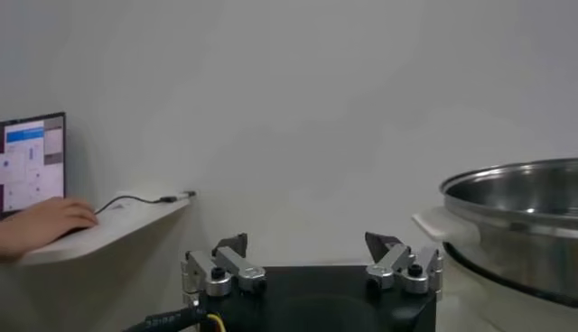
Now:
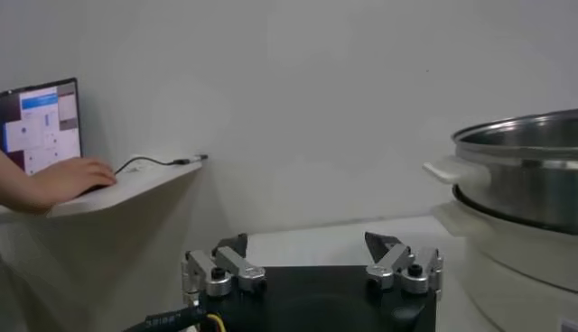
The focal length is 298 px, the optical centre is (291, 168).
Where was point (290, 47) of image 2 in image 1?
[280, 86]
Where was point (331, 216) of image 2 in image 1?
[321, 256]
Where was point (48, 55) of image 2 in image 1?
[38, 89]
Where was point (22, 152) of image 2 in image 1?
[2, 186]
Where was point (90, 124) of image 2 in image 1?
[76, 158]
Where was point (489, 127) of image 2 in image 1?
[477, 175]
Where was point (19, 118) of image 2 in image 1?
[3, 151]
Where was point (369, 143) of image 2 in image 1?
[359, 182]
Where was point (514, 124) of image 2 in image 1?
[500, 171]
